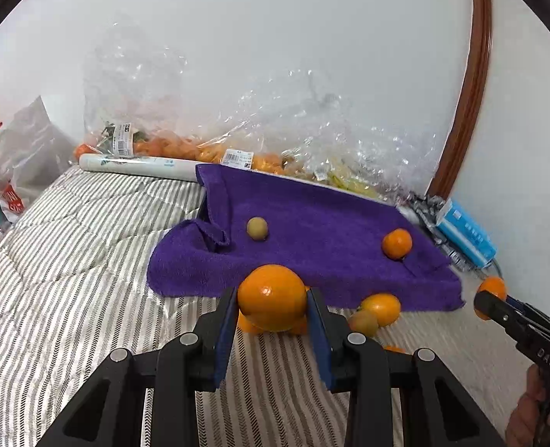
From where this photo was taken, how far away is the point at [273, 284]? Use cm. 11.0
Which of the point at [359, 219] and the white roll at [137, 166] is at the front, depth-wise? white roll at [137, 166]
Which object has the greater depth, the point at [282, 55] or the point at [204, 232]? point at [282, 55]
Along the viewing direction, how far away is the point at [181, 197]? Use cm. 31.2
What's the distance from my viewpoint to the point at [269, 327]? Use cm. 11.1
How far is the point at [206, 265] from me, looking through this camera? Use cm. 17.3
